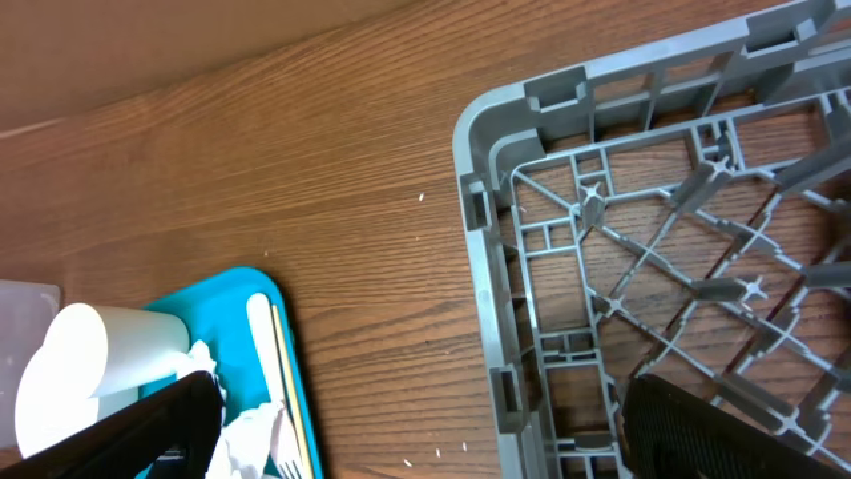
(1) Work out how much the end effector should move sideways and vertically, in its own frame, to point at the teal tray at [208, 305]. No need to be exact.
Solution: left 200 mm, down 151 mm
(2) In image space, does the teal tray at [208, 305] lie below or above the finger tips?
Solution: above
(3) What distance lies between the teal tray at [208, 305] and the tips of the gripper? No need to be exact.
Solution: 363 mm
